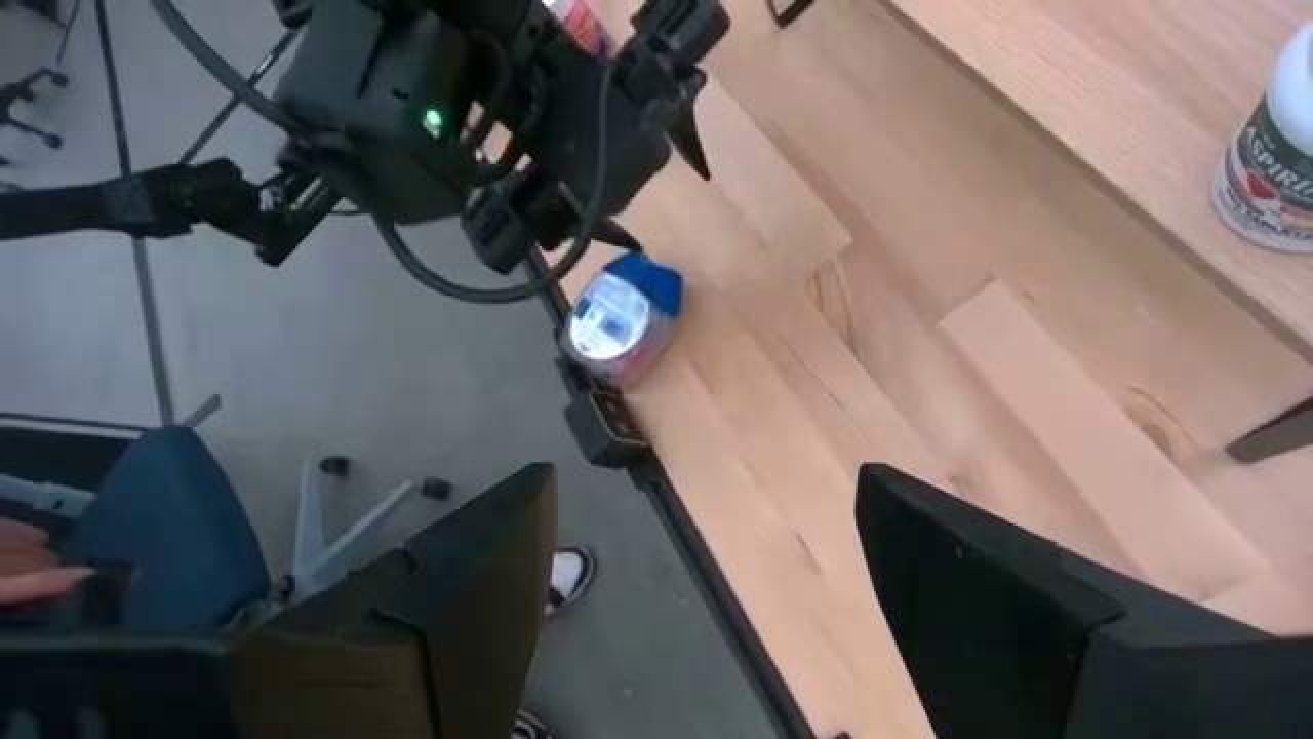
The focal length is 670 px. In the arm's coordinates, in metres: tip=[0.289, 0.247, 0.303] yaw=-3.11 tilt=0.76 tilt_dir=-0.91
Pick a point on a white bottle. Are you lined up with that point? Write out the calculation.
White bottle: pixel (1264, 167)
Going straight down, the gripper lands at: (939, 517)
Error right in the picture ≈ 0.115 m
Error up in the picture ≈ 0.094 m
Picture right, in the arm's axes = (cos(yaw), sin(yaw)) = (cos(-3.11), sin(-3.11)) = (-1.000, -0.032)
Picture up, in the arm's axes = (-sin(yaw), cos(yaw)) = (0.032, -1.000)
Move = error right * picture right + error up * picture up = 0.115 * (-1.000, -0.032) + 0.094 * (0.032, -1.000) = (-0.112, -0.098) m
Goal = tip + move = (0.289, 0.247) + (-0.112, -0.098) = (0.177, 0.149) m
Length of the move = sqrt((-0.112)^2 + (-0.098)^2) = 0.149 m
Lined up (within 0.02 m)? 0.149 >= 0.02, so no
